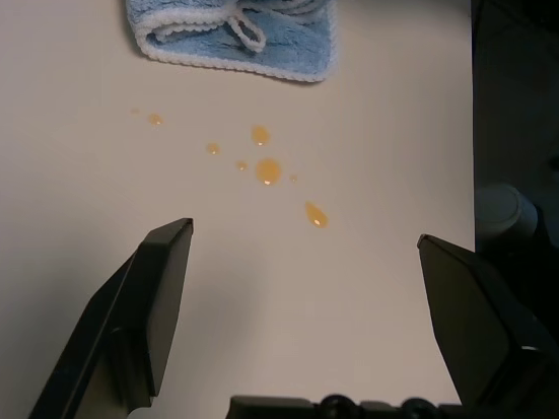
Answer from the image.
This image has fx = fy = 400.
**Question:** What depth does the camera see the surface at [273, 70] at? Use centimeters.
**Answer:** 27.1 cm

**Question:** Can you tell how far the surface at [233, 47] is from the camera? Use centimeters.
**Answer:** 26.8 cm

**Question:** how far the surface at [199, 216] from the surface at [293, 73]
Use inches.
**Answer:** 4.8 in

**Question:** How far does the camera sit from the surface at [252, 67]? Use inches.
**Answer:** 10.5 in

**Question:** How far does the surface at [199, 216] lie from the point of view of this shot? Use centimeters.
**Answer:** 22.6 cm

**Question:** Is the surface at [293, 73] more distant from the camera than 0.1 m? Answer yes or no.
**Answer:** Yes

